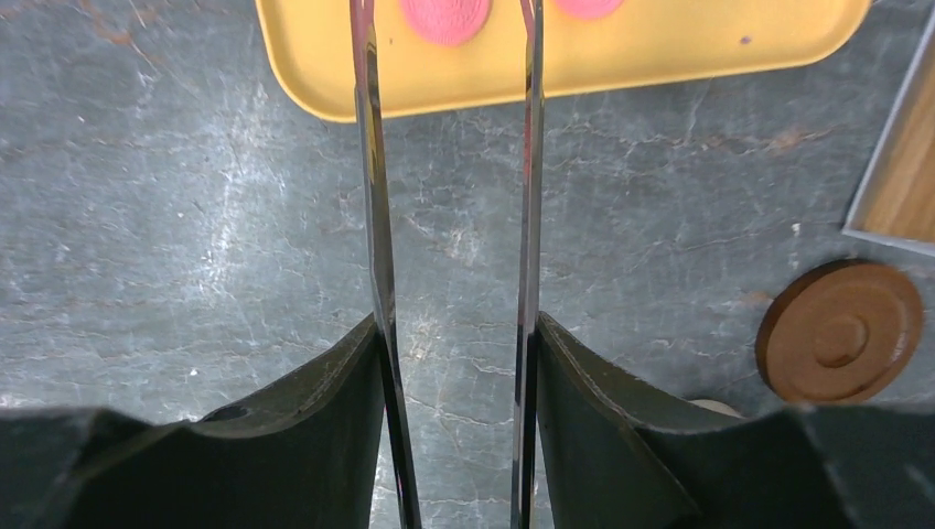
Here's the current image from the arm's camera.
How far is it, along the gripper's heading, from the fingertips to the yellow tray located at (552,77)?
The fingertips would draw level with the yellow tray located at (552,77) after a forward move of 15.3 centimeters.

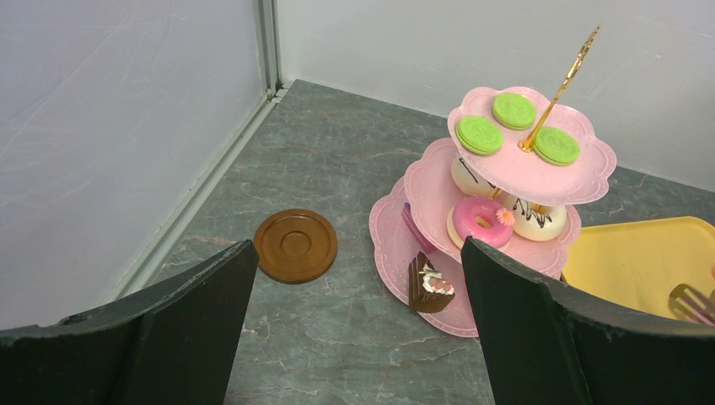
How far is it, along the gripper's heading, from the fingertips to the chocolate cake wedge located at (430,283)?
The fingertips would draw level with the chocolate cake wedge located at (430,283) after a forward move of 11.6 centimeters.

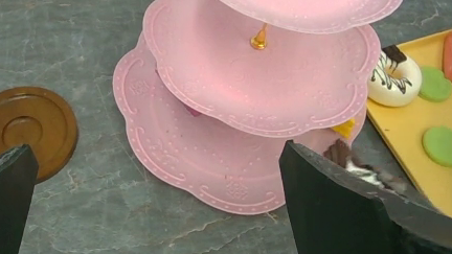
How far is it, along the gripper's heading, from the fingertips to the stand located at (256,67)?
The fingertips would draw level with the stand located at (256,67) after a forward move of 19.0 centimeters.

